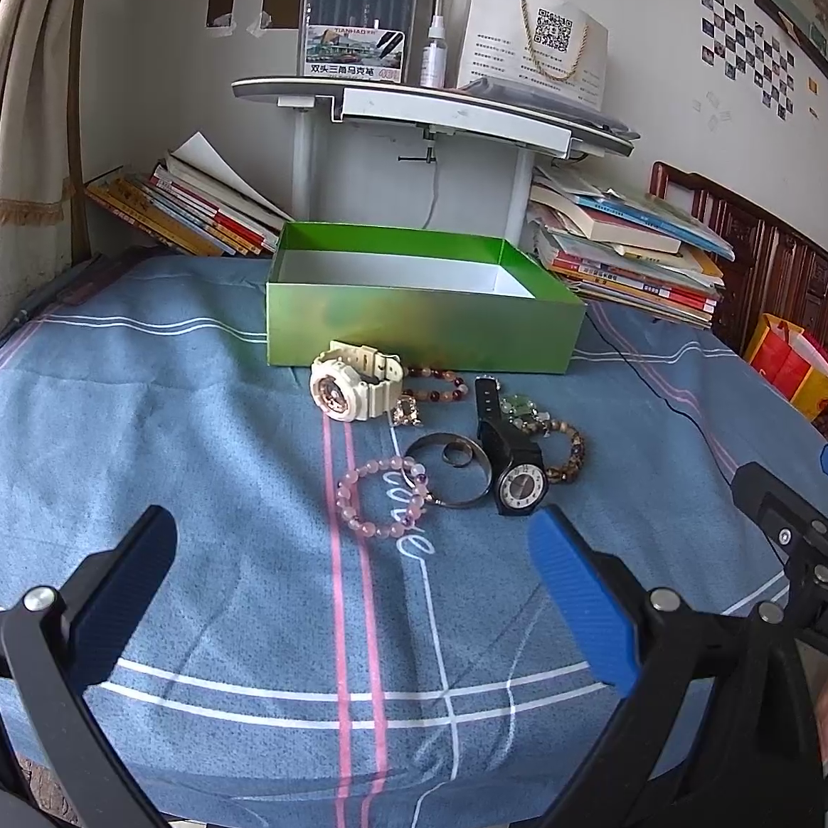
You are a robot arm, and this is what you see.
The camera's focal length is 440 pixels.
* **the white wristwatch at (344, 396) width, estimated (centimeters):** 6.1
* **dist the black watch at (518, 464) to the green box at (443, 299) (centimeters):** 14.9
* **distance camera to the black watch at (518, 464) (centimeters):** 23.1
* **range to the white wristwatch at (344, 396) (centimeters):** 29.4
